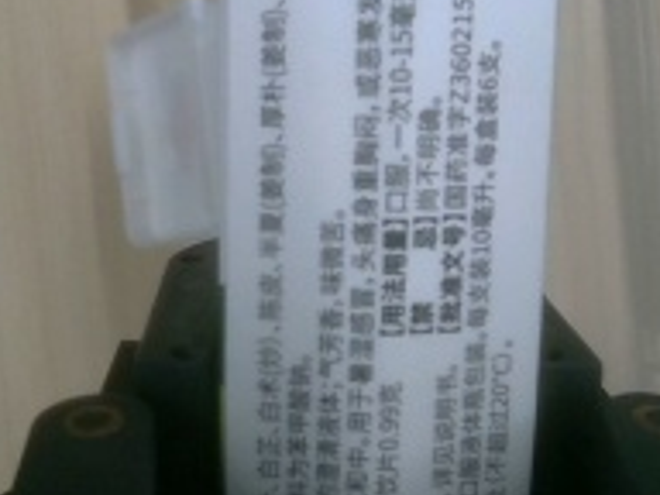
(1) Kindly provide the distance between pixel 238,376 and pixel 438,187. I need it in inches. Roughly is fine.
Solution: ~1 in.
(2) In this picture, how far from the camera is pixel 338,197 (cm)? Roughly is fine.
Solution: ~7 cm.
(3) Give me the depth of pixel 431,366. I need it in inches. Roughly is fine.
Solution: ~3 in.
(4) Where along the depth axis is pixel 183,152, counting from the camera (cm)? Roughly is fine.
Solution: ~22 cm.
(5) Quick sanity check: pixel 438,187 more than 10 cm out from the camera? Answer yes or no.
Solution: No.
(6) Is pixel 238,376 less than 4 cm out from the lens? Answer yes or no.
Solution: No.
